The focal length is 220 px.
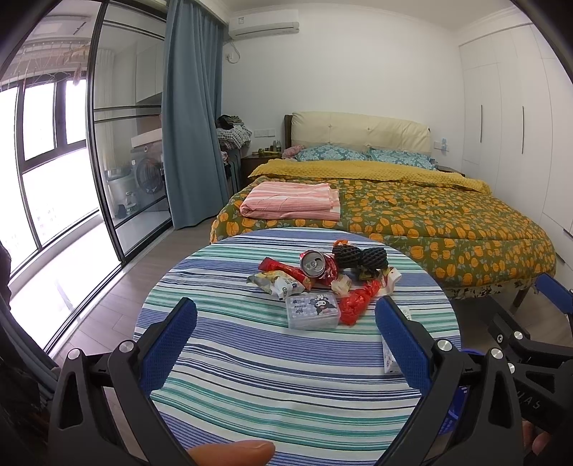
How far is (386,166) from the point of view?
1.33 m

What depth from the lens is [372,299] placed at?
16.18 inches

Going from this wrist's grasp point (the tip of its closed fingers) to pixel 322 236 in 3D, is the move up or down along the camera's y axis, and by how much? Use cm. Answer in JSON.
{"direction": "up", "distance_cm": 4.9}

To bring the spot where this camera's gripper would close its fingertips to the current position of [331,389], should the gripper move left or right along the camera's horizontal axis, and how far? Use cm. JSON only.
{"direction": "right", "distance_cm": 6.4}

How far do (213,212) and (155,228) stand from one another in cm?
58.7

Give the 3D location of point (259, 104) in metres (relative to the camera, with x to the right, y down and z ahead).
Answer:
(-0.317, -1.637, 2.272)

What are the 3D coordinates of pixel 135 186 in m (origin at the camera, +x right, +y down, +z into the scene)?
(-1.511, -0.545, 1.795)

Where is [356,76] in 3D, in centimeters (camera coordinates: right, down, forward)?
(82.2, -189.0, 190.9)

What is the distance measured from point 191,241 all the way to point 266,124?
1659 millimetres

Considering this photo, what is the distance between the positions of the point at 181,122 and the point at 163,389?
6.071 feet

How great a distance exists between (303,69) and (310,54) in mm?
226

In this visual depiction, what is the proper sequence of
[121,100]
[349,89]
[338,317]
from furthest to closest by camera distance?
[349,89] → [121,100] → [338,317]

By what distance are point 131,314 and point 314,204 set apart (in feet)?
3.69

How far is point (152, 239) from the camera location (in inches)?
65.87

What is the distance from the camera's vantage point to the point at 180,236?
5.716 feet

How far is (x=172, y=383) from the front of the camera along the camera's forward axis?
0.813 feet

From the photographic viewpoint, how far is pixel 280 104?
2242 mm

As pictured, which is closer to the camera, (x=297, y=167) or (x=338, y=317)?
(x=338, y=317)

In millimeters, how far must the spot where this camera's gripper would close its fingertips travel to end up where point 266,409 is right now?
213

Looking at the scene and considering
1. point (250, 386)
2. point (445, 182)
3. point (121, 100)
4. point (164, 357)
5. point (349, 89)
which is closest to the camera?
point (164, 357)

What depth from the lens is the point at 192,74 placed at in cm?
137.6

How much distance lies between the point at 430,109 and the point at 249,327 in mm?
2958

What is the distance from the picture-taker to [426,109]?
1.91 m

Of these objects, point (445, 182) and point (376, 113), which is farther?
point (376, 113)

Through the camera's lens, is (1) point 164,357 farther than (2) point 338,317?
No

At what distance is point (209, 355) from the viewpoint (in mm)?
304

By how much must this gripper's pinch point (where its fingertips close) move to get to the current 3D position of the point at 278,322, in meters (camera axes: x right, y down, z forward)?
(-0.012, 0.111, 0.243)
